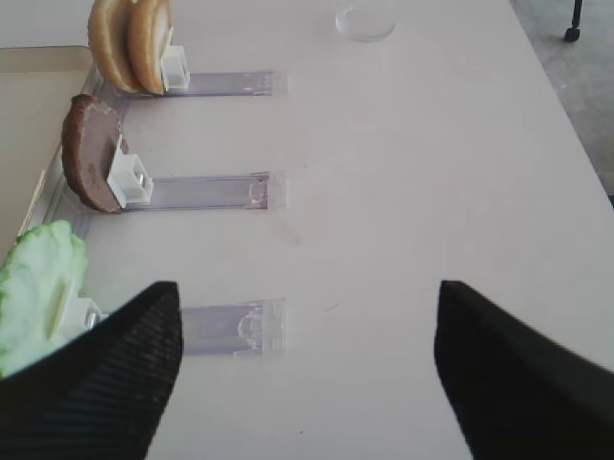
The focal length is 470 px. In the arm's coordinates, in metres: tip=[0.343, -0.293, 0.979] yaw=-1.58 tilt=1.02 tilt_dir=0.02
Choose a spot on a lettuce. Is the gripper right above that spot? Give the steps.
Lettuce: at (34, 293)
Where the gripper would land: (319, 458)
Error right in the picture ≈ -0.162 m
Error up in the picture ≈ 0.072 m
Picture right, in the arm's axes = (cos(yaw), sin(yaw)) = (cos(-1.58), sin(-1.58)) = (-0.009, -1.000)
Picture up, in the arm's axes = (-sin(yaw), cos(yaw)) = (1.000, -0.009)
Move = error right × picture right + error up × picture up = -0.162 × (-0.009, -1.000) + 0.072 × (1.000, -0.009) = (0.073, 0.161) m
Target = tip + move = (0.343, -0.293) + (0.073, 0.161) = (0.416, -0.132) m
Distance to move = √(0.073² + 0.161²) = 0.177 m
Lined up (within 0.02 m)? 0.177 ≥ 0.02, so no
